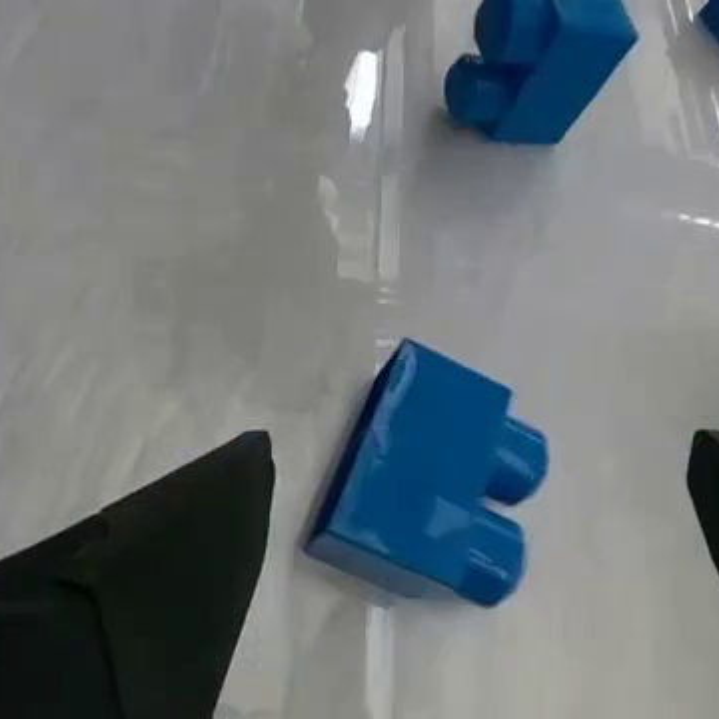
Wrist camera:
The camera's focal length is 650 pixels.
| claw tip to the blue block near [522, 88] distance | 0.203 m. |
